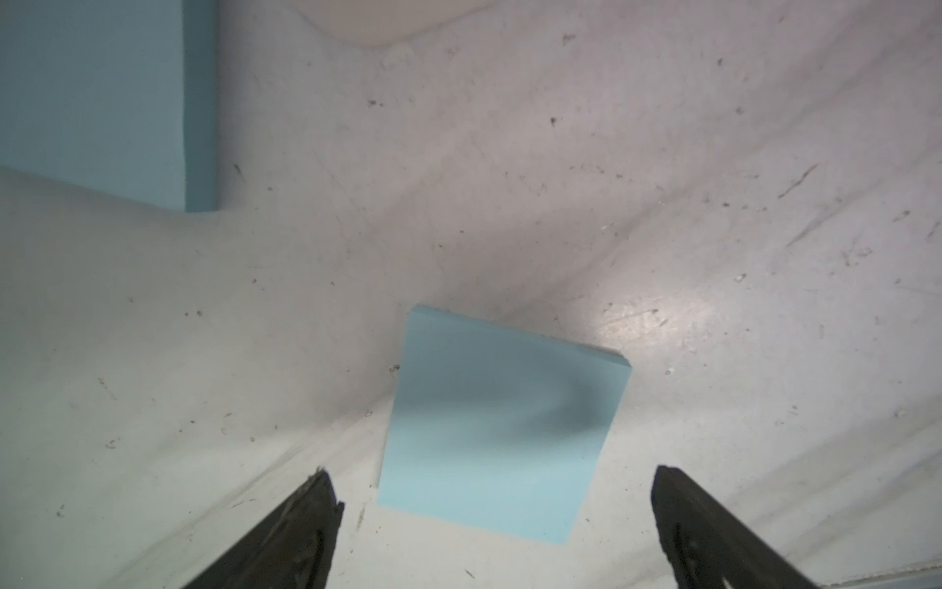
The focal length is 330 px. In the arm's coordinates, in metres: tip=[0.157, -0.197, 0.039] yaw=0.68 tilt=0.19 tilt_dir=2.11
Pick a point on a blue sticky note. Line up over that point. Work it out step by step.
Blue sticky note: at (505, 403)
Where the gripper would land: (484, 423)
Offset right in the image ≈ 0.008 m
Offset up in the image ≈ 0.008 m
Image right, in the arm's axes = (cos(yaw), sin(yaw)) = (cos(0.68), sin(0.68)) = (0.778, 0.629)
Image up, in the arm's axes = (-sin(yaw), cos(yaw)) = (-0.629, 0.778)
Move = offset right × image right + offset up × image up = 0.008 × (0.778, 0.629) + 0.008 × (-0.629, 0.778) = (0.001, 0.011) m
Goal = tip + move = (0.157, -0.197) + (0.001, 0.011) = (0.158, -0.186) m
Distance to move = √(0.001² + 0.011²) = 0.011 m
Lined up before moving (within 0.02 m)? 0.011 < 0.02, so yes
